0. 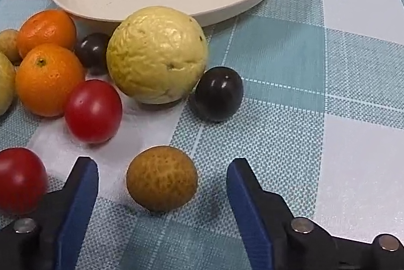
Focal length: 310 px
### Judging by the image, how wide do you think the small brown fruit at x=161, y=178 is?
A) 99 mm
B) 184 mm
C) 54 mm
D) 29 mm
D

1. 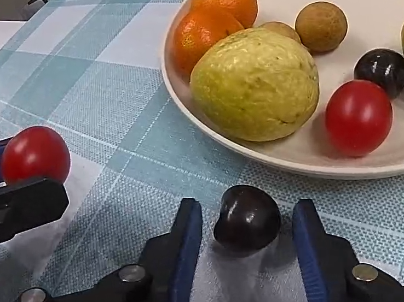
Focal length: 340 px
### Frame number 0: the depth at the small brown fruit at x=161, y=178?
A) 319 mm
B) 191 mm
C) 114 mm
C

